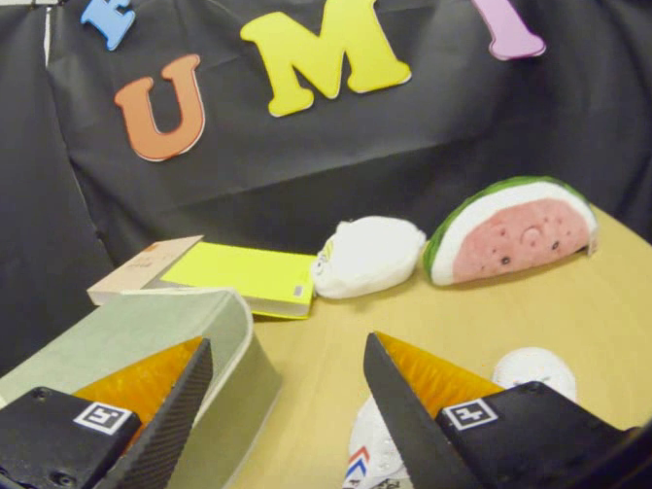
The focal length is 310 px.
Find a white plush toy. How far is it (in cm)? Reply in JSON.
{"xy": [367, 258], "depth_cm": 44.4}
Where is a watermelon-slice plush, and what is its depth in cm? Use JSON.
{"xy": [514, 232], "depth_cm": 35.4}
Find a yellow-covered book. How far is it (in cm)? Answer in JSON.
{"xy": [241, 274], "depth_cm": 51.1}
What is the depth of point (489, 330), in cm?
28.7
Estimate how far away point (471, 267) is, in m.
0.390
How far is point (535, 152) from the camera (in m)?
0.572
